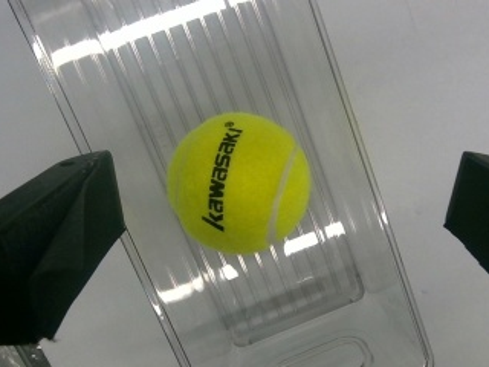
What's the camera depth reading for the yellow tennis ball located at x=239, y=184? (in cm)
~13.0 centimetres.
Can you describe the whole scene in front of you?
I'm looking at a clear, ridged plastic container lying at an angle on a pale surface, with a bright yellow tennis ball marked "kawasaki" in it. The dark fingers of my gripper reach in from the left and right edges. Light reflects off the shiny plastic in several places.
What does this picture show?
A yellow tennis ball with black lettering sits in a clear plastic tray, with the dark fingers of my gripper on either side.
